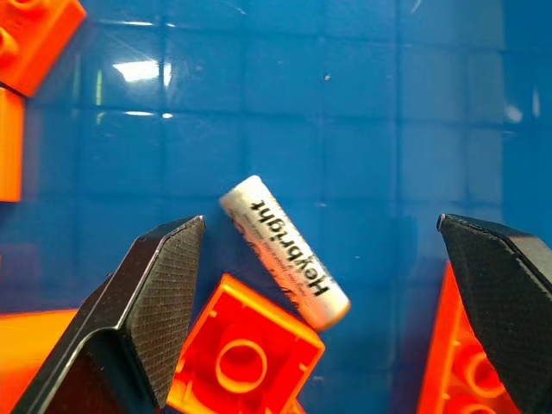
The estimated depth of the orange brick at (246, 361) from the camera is 4.2 inches.
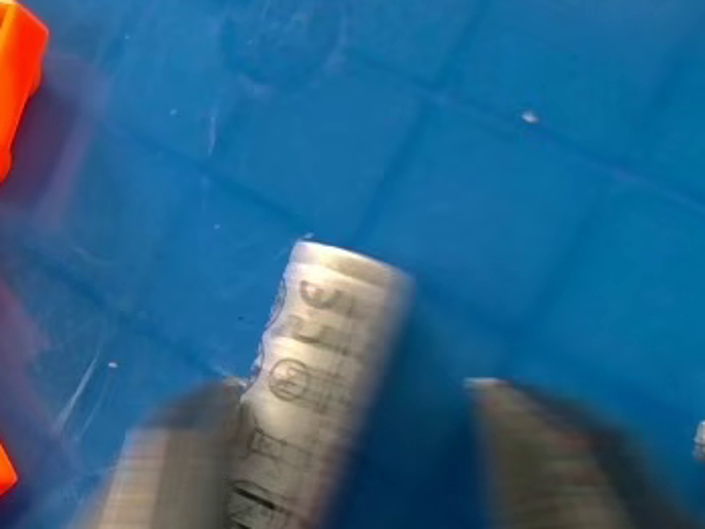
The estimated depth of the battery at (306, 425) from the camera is 4.0 inches.
